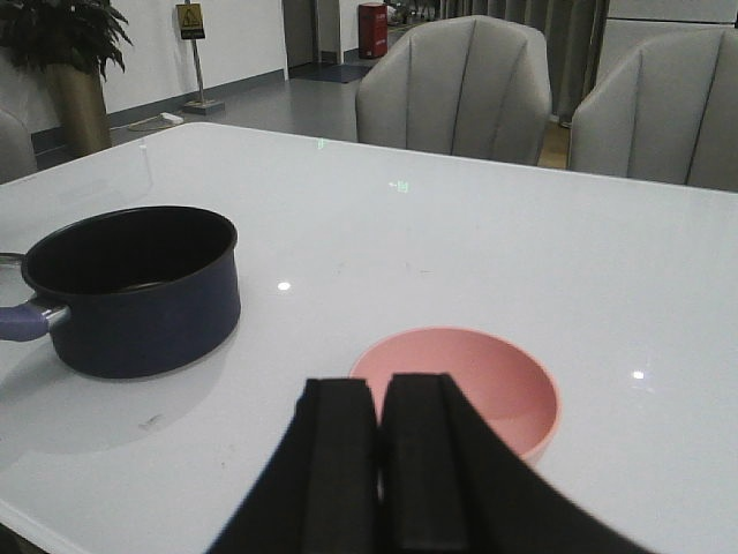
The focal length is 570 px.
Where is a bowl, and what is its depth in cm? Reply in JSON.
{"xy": [513, 392], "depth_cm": 39.6}
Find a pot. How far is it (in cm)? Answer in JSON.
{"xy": [121, 277], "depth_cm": 56.6}
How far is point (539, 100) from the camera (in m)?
1.24
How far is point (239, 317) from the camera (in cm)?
53.2
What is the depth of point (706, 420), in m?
0.42
